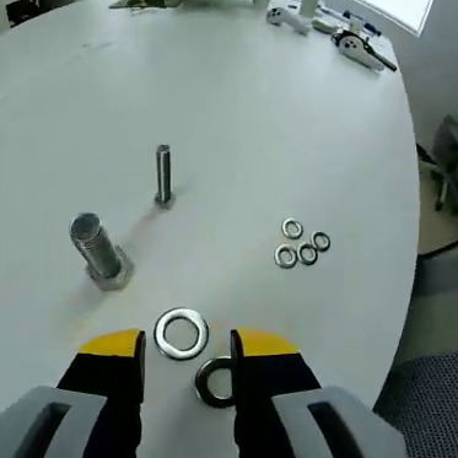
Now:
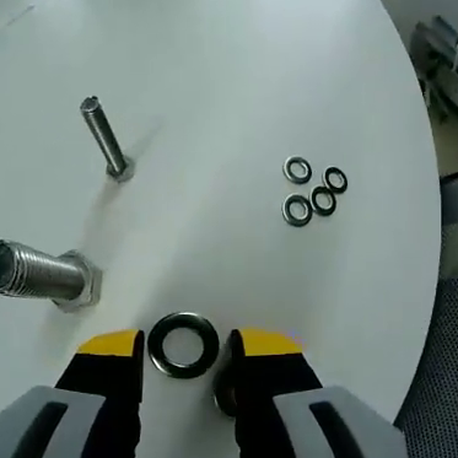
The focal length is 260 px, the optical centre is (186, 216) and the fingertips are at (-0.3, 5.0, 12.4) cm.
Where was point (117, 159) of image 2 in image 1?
[166, 191]
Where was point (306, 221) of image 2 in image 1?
[291, 266]
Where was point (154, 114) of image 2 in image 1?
[193, 162]
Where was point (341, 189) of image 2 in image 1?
[324, 249]
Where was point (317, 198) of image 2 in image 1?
[303, 251]
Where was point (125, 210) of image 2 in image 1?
[160, 232]
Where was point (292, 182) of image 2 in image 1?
[287, 236]
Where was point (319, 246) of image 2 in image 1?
[298, 286]
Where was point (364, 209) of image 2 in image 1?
[340, 267]
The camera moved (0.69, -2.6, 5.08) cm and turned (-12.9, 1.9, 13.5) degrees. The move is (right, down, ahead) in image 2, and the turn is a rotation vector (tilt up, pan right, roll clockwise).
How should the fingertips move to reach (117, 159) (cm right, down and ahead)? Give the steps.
In image 1: (166, 191)
Lens distortion: too large to triangulate
Depth by eye ≈ 13.6 cm
Right of the camera ≈ -3.8 cm
Down from the camera ≈ -3.1 cm
Offset = (right, down, depth) - fingertips = (-3.8, -3.1, 13.6) - (-0.3, 5.0, 12.4) = (-3.5, -8.1, 1.2) cm
Between the fingers? no
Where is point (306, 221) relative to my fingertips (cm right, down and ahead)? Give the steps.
In image 1: (291, 266)
Lens distortion: noticeable, but triangulation still works here
Corrected for the turn = (291, 266) rotated by (12.9, -1.9, -13.5) degrees = (282, 183)
Parallax in y = 183 - 221 = -38 px
Pixels from centre = 183 - 216 = -33 px
Depth = (focal length × move down - pixels from centre × move ahead) / parallax = (260 × (-2.6) - (-33) × 5.08) / (-38) = (-676 - (-167.64)) / (-38) = -508.36 / (-38) = 13.4 cm
Right of the camera ≈ 6.7 cm
Down from the camera ≈ 0.3 cm
Offset = (right, down, depth) - fingertips = (6.7, 0.3, 13.4) - (-0.3, 5.0, 12.4) = (7.0, -4.7, 1.0) cm
Between the fingers? no
